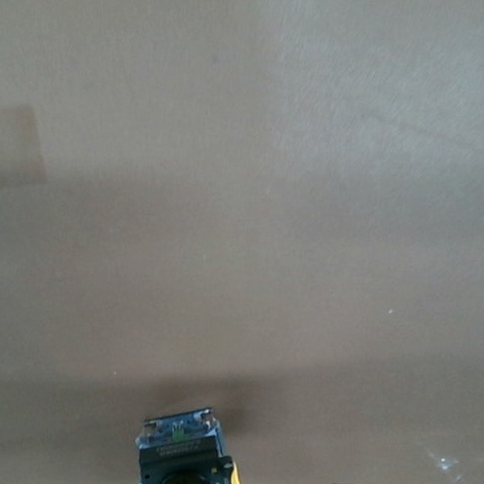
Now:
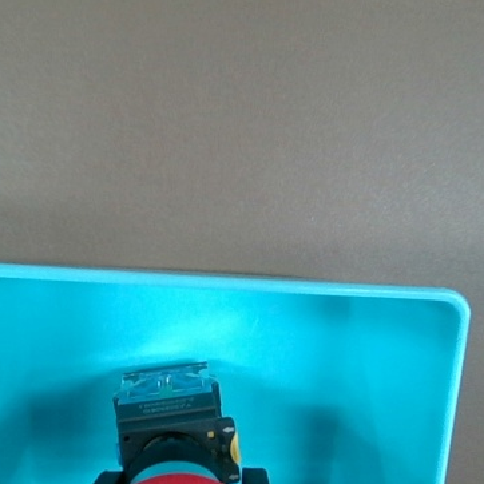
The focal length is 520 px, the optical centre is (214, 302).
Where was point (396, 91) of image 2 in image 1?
out of view
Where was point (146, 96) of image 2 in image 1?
out of view
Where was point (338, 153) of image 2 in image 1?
out of view
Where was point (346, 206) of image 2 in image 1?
out of view
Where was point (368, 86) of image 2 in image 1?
out of view
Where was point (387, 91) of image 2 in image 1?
out of view
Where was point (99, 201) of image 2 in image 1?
out of view
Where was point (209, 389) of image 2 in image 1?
moved
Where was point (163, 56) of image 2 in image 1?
out of view
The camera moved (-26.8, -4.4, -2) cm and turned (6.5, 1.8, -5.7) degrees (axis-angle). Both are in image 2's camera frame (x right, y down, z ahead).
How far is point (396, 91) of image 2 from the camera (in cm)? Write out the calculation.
Same point in image 1: out of view, so can't triangulate
Depth by eye ~ 19.9 cm
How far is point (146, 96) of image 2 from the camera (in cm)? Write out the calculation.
Same point in image 1: out of view, so can't triangulate
Depth by eye ~ 19.1 cm
